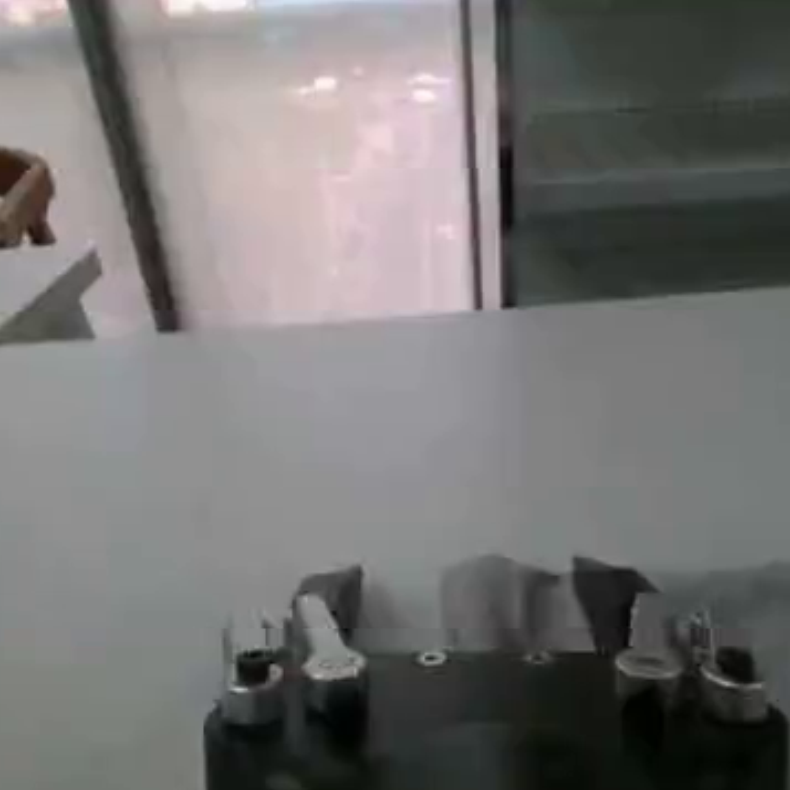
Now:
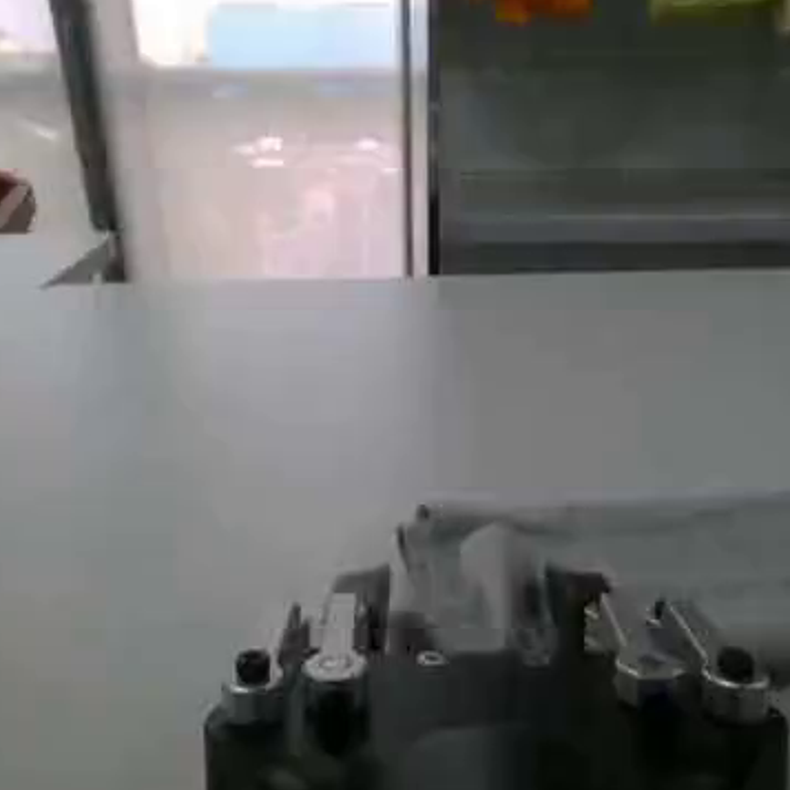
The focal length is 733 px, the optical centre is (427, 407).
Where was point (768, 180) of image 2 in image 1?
out of view
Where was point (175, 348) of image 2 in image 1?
[121, 492]
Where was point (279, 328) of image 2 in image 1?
[289, 439]
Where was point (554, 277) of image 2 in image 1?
[709, 305]
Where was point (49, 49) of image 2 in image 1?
[61, 3]
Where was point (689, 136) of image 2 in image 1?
out of view
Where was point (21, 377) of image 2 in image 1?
out of view
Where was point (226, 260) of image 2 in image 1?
[272, 231]
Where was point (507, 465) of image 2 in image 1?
out of view
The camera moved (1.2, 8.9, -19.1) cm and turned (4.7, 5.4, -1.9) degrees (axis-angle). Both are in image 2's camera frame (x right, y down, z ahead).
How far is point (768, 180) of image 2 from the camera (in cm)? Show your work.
In image 1: out of view, so can't triangulate
Depth by eye ~ 139.5 cm
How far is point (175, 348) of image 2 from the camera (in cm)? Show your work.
In image 1: (121, 492)
Lens distortion: small
With the camera's turn undone = (121, 492) rotated by (-4.7, -5.4, 1.9) degrees = (28, 547)
Shift in y = 547 - 348 = 199 px
Pixels from centre = 547 - 407 = 140 px
Depth = (focal length * move down - pixels from centre * move ahead) / shift = (733 * 8.9 - 140 * (-19.1)) / 199 = (6523.7 - (-2674)) / 199 = 9197.7 / 199 = 46.2 cm
